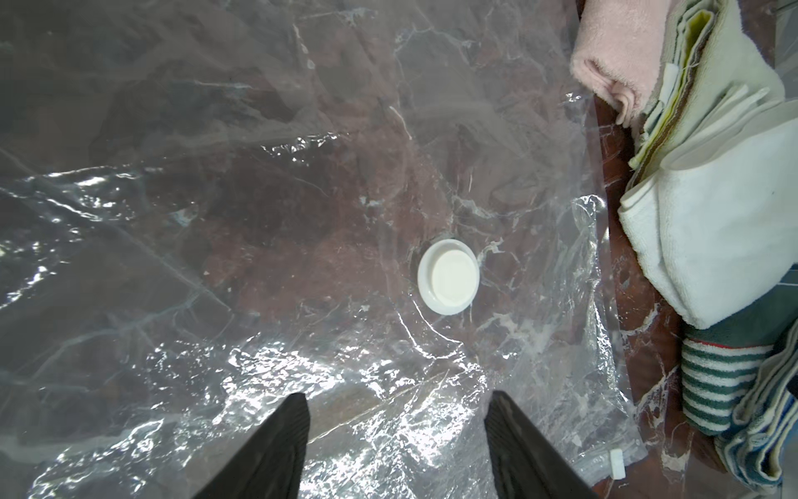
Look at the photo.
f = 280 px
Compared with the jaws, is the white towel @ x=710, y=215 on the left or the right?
right
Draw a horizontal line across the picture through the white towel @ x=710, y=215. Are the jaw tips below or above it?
below
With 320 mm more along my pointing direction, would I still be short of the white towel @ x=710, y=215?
no
